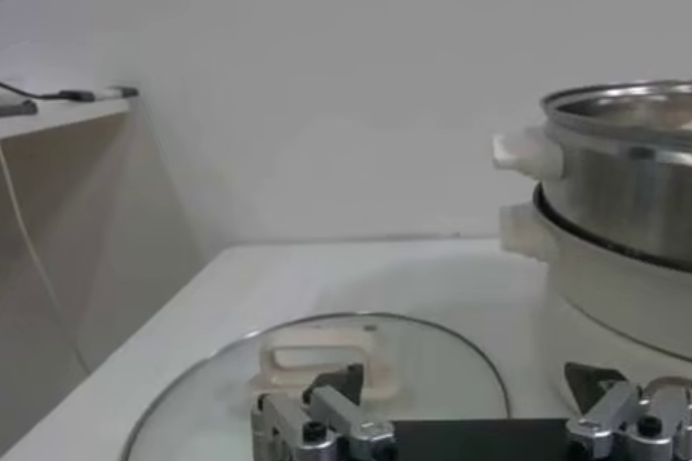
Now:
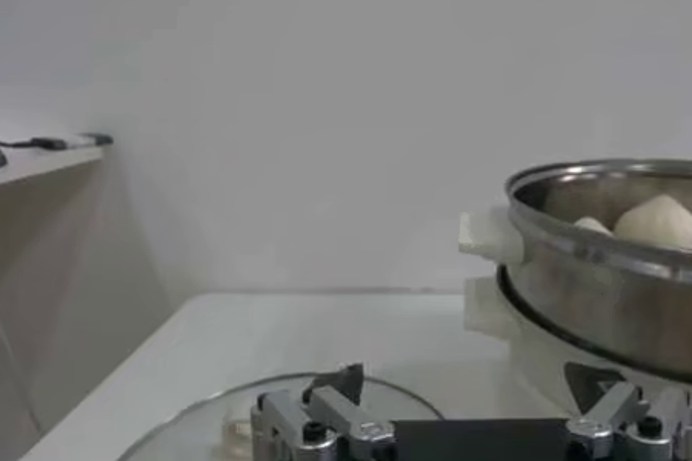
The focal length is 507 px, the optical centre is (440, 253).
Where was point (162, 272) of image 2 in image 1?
[194, 225]
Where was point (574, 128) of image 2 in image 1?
[607, 59]
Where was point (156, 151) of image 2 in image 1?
[181, 102]
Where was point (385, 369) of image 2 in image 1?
[419, 309]
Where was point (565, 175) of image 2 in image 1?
[602, 99]
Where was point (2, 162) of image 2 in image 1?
[33, 110]
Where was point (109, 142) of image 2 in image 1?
[135, 94]
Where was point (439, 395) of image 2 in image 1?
[473, 331]
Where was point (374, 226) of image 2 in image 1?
[402, 171]
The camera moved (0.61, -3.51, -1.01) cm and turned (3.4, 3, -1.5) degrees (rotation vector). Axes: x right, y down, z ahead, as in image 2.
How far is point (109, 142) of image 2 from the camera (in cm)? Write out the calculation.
Match in image 1: (135, 94)
Lens distortion: small
Corrected for the turn = (135, 94) rotated by (-3.4, -3, 1.5) degrees = (107, 113)
Shift in y = 113 - 142 = -29 px
Pixels from centre = 113 - 253 = -140 px
Depth = (focal length · move down - pixels from centre · move ahead) / shift = (507 · (-3.51) - (-140) · (-1.01)) / (-29) = (-1779.57 - 141.4) / (-29) = -1920.97 / (-29) = 66.2 cm
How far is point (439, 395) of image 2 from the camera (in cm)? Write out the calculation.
Match in image 1: (473, 331)
Lens distortion: small
Corrected for the turn = (473, 331) rotated by (-3.4, -3, 1.5) degrees = (444, 362)
Shift in y = 362 - 395 = -33 px
Pixels from centre = 362 - 253 = 109 px
Depth = (focal length · move down - pixels from centre · move ahead) / shift = (507 · (-3.51) - 109 · (-1.01)) / (-33) = (-1779.57 - (-110.09)) / (-33) = -1669.48 / (-33) = 50.6 cm
